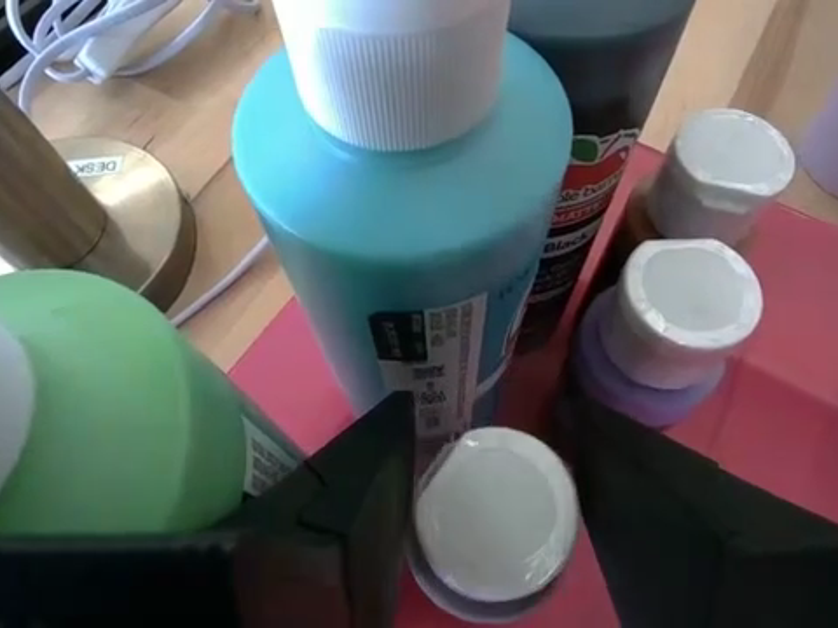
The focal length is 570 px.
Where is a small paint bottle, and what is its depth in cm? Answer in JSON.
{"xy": [671, 321], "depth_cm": 10.3}
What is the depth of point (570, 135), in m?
0.076
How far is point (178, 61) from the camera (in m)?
0.274
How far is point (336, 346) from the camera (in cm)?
10.0
